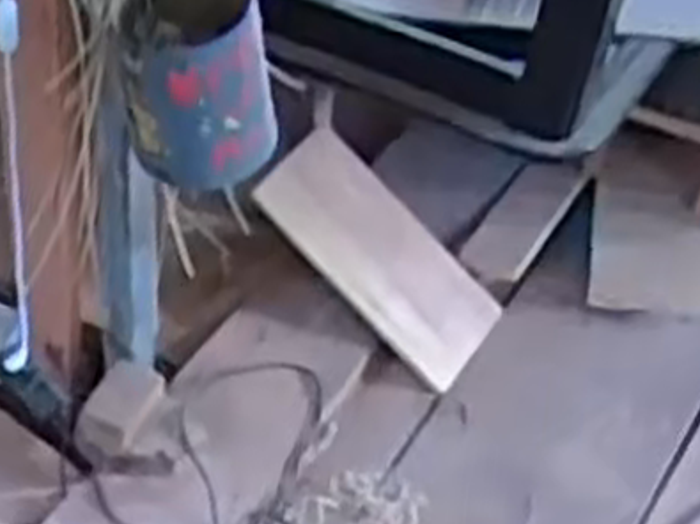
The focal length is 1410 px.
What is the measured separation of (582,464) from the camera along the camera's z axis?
1.822m

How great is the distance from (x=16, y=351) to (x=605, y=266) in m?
0.819

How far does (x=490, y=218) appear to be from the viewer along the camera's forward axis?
2064mm

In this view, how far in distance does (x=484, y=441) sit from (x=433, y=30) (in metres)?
0.528

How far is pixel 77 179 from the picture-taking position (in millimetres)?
1622

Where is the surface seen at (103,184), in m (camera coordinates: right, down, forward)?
(-0.289, -0.091, 1.641)

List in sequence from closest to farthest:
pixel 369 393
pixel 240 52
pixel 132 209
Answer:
pixel 240 52 → pixel 132 209 → pixel 369 393

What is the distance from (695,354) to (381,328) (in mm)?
421

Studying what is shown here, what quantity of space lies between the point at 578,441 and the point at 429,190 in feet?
1.432

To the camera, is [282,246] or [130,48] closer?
[130,48]

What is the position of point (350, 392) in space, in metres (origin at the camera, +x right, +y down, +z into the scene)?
(-0.001, 0.171, 1.873)

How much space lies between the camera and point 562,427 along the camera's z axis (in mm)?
1846

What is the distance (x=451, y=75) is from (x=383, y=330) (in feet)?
1.172

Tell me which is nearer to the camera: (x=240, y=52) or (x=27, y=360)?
(x=240, y=52)

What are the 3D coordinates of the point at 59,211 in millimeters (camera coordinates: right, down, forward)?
(-345, -61, 1657)

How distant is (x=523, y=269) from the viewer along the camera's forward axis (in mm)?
2002

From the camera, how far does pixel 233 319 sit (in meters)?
1.850

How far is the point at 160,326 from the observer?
1.831m

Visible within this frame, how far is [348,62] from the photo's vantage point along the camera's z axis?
1.773 metres

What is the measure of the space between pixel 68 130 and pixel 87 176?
0.295 ft

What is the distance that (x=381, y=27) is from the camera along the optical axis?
1.853 m

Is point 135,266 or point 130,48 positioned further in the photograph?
point 135,266

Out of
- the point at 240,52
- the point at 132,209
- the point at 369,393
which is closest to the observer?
the point at 240,52
